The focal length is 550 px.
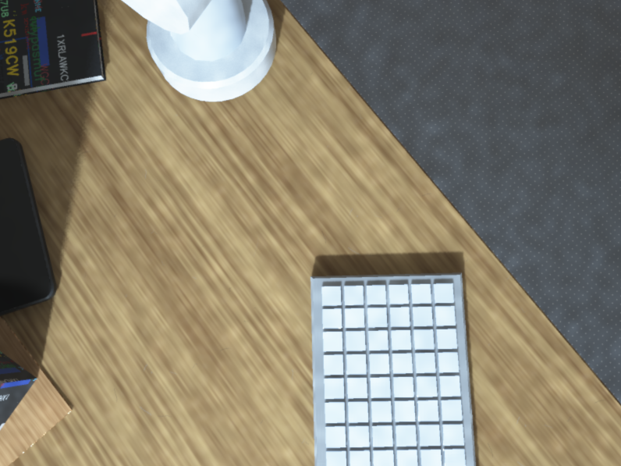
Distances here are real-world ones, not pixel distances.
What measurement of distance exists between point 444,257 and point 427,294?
0.141ft

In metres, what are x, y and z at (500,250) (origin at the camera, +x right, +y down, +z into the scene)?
(0.413, 0.037, 1.186)

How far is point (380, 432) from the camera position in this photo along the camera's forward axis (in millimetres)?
442

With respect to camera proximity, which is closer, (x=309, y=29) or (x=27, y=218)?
(x=27, y=218)

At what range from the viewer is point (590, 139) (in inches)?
48.33

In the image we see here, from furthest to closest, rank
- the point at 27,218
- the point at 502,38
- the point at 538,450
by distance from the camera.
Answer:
the point at 502,38 > the point at 27,218 > the point at 538,450

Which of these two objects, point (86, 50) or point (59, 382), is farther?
point (86, 50)

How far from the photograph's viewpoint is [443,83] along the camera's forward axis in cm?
126.2

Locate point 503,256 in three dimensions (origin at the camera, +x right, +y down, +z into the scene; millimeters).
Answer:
(419, 51, 1183)

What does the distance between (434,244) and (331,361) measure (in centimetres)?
13.8

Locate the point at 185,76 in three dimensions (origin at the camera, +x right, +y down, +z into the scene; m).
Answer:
(-0.111, -0.139, 0.485)

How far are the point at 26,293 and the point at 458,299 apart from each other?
37.5cm

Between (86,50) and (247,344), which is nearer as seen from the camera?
(247,344)

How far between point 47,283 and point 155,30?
245mm

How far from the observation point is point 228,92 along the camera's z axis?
0.499 meters

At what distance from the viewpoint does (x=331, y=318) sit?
1.508 ft

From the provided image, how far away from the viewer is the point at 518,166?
122.0 centimetres

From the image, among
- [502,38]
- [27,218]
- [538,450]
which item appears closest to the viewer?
[538,450]

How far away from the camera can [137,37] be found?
0.532 metres

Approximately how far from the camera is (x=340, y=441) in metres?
0.441

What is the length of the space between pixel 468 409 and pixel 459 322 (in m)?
0.070

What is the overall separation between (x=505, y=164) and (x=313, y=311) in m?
0.900

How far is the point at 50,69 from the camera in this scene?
0.515 m
